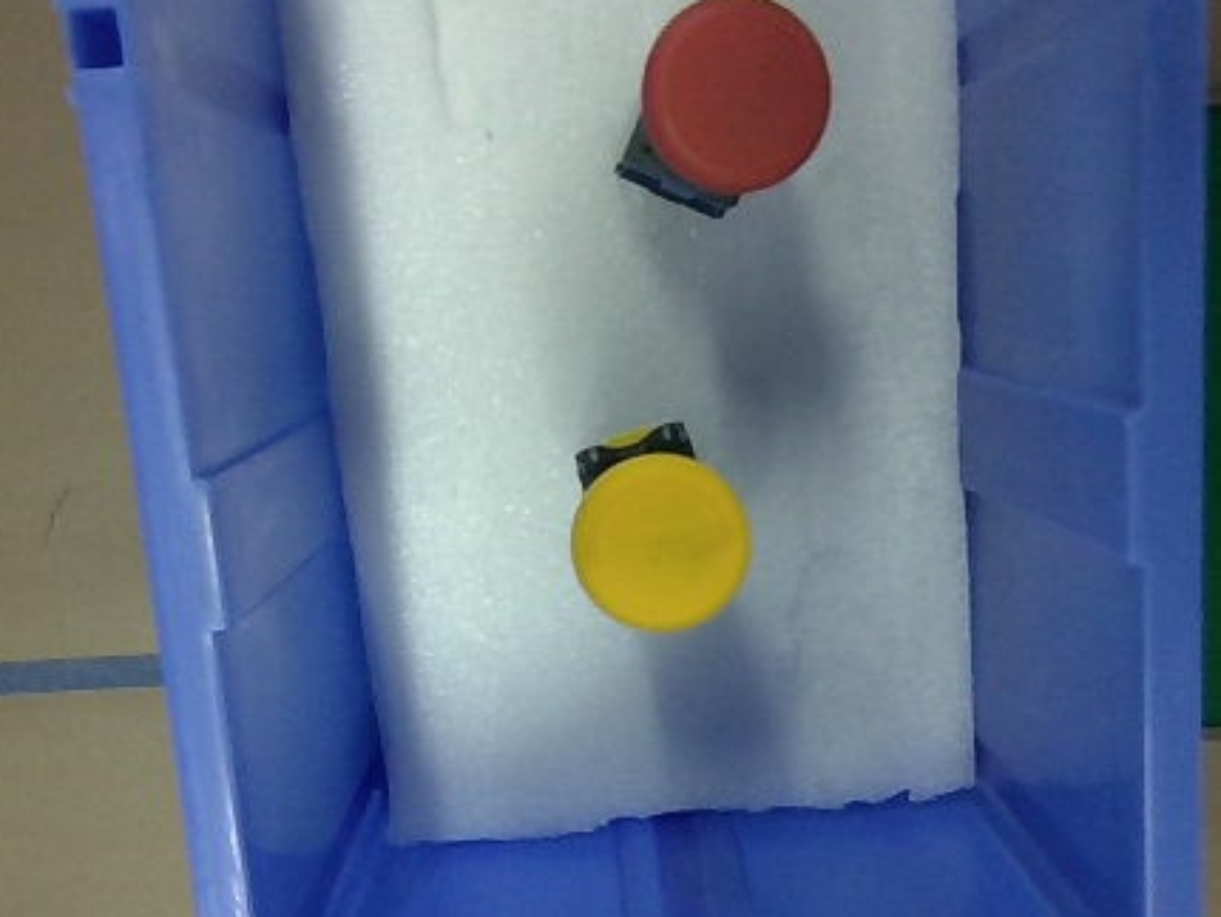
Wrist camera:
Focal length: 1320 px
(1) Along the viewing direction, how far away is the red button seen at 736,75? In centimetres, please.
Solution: 26.3
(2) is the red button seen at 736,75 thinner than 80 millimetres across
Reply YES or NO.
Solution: YES.
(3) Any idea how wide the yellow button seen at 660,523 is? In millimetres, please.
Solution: 38
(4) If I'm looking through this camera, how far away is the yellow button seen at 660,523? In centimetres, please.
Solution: 27.8
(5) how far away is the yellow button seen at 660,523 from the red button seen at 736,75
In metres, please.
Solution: 0.092
